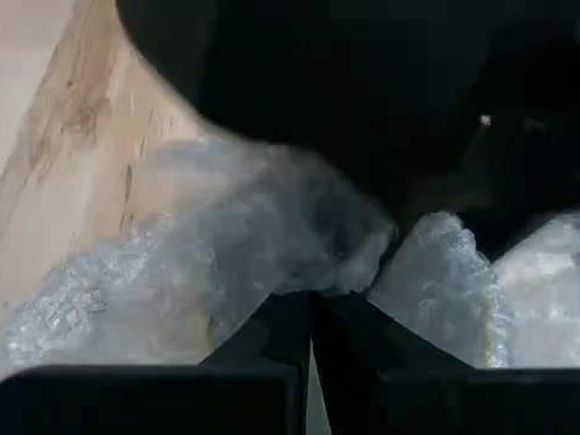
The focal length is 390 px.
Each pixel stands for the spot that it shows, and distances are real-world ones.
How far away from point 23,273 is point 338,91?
0.181 metres

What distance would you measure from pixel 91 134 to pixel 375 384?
218 millimetres

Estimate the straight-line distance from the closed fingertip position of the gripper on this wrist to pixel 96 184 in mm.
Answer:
152

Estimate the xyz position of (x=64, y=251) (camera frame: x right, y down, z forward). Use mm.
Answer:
(-110, 17, 187)

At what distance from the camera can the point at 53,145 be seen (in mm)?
211

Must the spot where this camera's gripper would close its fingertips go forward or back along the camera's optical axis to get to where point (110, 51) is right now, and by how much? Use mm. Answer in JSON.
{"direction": "forward", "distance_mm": 141}

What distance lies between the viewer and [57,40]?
0.245 meters

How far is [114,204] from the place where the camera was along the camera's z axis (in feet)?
0.669

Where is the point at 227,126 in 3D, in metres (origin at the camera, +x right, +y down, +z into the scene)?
(-0.010, -0.014, 0.060)

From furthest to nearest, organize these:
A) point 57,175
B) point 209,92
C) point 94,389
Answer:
point 57,175, point 209,92, point 94,389

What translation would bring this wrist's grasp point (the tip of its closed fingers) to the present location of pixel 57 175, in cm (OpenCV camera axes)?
(-13.1, -4.2, 9.4)

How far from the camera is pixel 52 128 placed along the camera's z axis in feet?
0.706

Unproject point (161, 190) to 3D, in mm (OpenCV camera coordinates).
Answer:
(-71, -15, 213)

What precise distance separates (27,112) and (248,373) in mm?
245

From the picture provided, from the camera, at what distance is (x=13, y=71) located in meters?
0.227

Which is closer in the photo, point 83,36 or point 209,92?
point 209,92

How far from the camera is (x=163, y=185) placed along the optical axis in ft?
0.702

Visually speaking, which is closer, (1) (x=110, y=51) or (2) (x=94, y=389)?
(2) (x=94, y=389)

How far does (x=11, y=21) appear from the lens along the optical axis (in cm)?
24.4

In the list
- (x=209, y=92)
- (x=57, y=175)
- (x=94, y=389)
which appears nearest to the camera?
(x=94, y=389)

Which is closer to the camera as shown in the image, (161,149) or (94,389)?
(94,389)

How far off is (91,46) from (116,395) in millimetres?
275

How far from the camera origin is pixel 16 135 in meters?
0.208

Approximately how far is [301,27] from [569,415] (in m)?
0.054

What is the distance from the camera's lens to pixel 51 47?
9.51 inches
